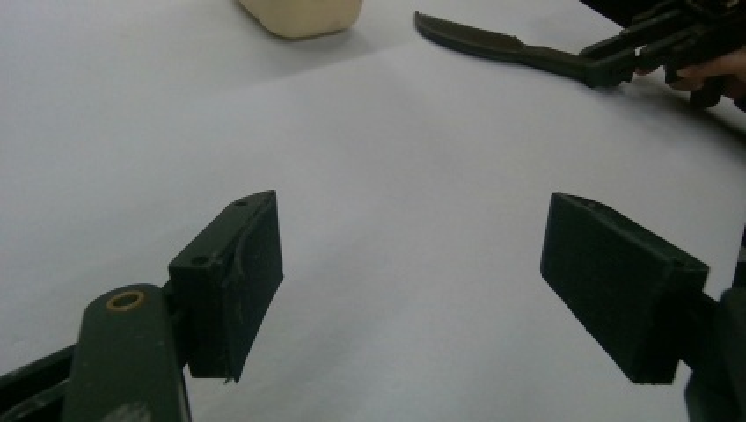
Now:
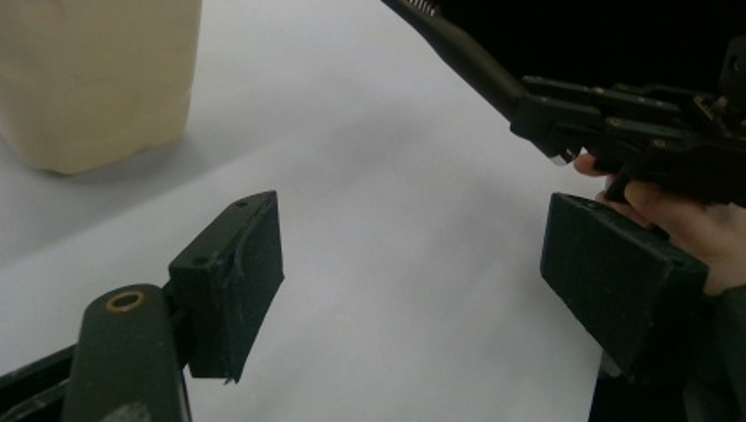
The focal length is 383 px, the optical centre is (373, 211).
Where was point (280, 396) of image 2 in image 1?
[450, 187]
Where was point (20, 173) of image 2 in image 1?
[260, 39]
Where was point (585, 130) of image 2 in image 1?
moved
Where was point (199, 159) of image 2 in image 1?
[367, 45]
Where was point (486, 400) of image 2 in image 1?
hidden
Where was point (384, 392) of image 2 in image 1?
[532, 204]
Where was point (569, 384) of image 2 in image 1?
[710, 240]
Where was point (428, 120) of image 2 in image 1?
[539, 42]
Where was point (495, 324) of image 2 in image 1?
[625, 183]
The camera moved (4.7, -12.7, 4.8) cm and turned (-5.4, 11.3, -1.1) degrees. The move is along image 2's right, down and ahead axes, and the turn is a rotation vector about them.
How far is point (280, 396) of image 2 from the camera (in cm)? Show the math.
Same point in image 1: (450, 187)
Lens distortion: small
Corrected for the turn = (450, 187) rotated by (5.4, -11.3, 1.1) degrees = (375, 152)
Shift in y = 152 − 396 = -244 px
Pixels from centre = 152 − 211 = -59 px
Depth = (focal length × move down − pixels from centre × move ahead) ÷ shift = (383 × (-12.7) − (-59) × 4.8) ÷ (-244) = (-4864.1 − (-283.2)) ÷ (-244) = -4580.9 ÷ (-244) = 18.8 cm
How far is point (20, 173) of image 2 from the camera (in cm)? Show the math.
Same point in image 1: (260, 39)
Lens distortion: small
Corrected for the turn = (260, 39) rotated by (5.4, -11.3, 1.1) degrees = (167, -27)
Shift in y = -27 − 173 = -200 px
Pixels from centre = -27 − 211 = -238 px
Depth = (focal length × move down − pixels from centre × move ahead) ÷ shift = (383 × (-12.7) − (-238) × 4.8) ÷ (-200) = (-4864.1 − (-1142.4)) ÷ (-200) = -3721.7 ÷ (-200) = 18.6 cm
